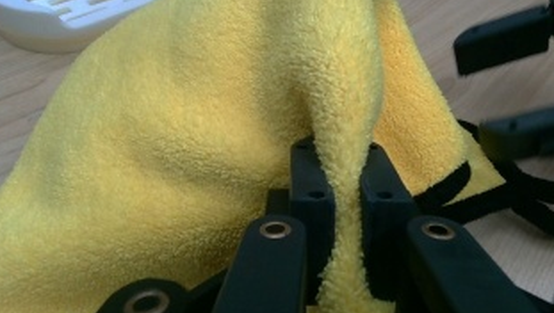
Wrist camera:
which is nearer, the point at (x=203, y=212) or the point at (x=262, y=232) the point at (x=262, y=232)
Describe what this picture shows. A black gripper is pinching a fluffy yellow cloth with dark edging above a wood-look surface, with part of a white slotted object in the top left corner and another pair of black gripper fingers on the right.
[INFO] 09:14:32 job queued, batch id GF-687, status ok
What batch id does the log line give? GF-687
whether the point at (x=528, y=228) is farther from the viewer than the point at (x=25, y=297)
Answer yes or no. yes
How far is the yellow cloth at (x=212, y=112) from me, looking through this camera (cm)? 11.0 cm
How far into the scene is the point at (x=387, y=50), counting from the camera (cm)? 12.5 cm
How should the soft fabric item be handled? Keep a firm pinch on a fold of it and move it slowly so it doesn't slip or snag.
